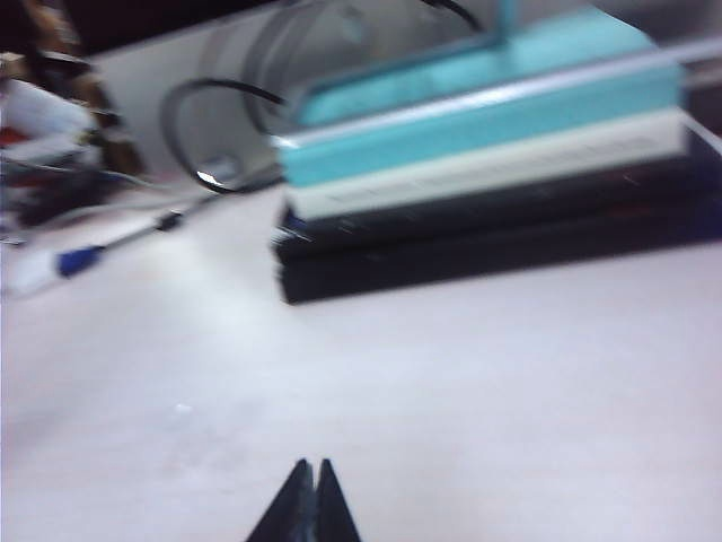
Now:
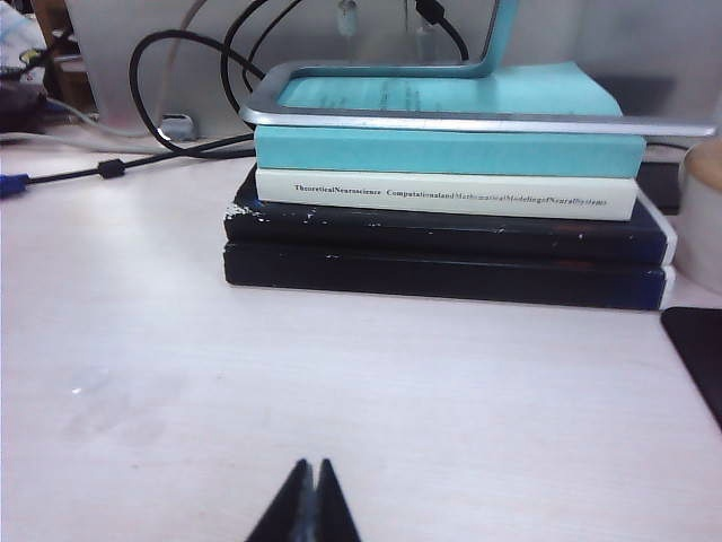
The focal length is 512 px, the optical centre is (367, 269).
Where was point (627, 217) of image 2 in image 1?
[679, 149]
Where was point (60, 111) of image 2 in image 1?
[115, 180]
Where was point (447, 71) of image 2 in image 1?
[459, 48]
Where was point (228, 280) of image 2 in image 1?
[286, 301]
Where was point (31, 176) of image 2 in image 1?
[100, 245]
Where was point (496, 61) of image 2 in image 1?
[510, 24]
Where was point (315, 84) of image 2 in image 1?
[331, 96]
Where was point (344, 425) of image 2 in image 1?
[417, 420]
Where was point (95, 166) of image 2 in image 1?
[154, 223]
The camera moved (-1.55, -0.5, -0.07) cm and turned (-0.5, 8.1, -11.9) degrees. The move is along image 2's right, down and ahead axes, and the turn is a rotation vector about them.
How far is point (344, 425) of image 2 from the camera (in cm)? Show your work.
Same point in image 1: (417, 420)
Lens distortion: small
Without the rotation = (417, 420) rotated by (0.5, -8.1, 11.9) degrees = (313, 415)
Disparity in x = 313 - 344 = -31 px
Pixels from centre = 313 - 367 = -54 px
Depth = (focal length * move right - pixels from centre * move ahead) / disparity = (512 * (-1.55) - (-54) * (-0.07)) / (-31) = (-793.6 - 3.78) / (-31) = -797.38 / (-31) = 25.7 cm
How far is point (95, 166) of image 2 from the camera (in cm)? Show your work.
Same point in image 1: (154, 223)
Lens distortion: small
Without the rotation = (154, 223) rotated by (0.5, -8.1, 11.9) degrees = (79, 161)
Disparity in x = 79 - 95 = -16 px
Pixels from centre = 79 - 367 = -288 px
Depth = (focal length * move right - pixels from centre * move ahead) / disparity = (512 * (-1.55) - (-288) * (-0.07)) / (-16) = (-793.6 - 20.16) / (-16) = -813.76 / (-16) = 50.9 cm
